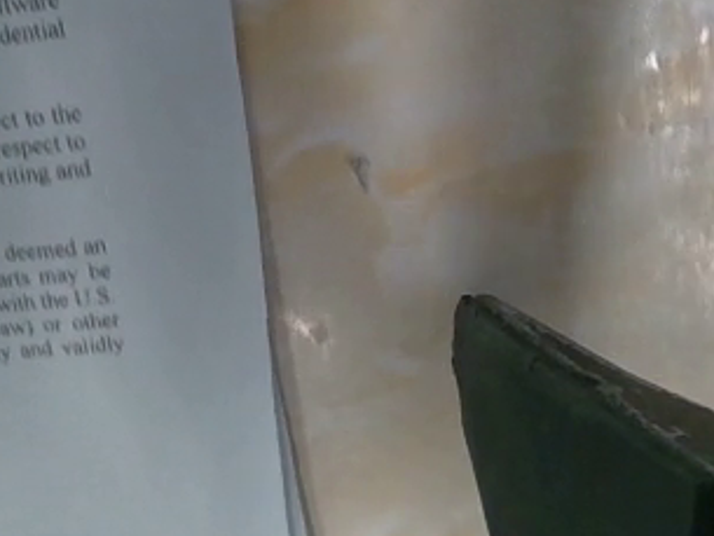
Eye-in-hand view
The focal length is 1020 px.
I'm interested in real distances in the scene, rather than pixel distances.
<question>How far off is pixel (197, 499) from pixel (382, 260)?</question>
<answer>5.3cm</answer>
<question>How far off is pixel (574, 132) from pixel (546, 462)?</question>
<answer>4.6cm</answer>
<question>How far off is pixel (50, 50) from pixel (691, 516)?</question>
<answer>10.0cm</answer>
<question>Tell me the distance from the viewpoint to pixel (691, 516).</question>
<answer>9.0cm</answer>
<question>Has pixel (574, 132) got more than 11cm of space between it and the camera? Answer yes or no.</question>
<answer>yes</answer>
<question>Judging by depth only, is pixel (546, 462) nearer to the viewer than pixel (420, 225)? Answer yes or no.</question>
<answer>yes</answer>
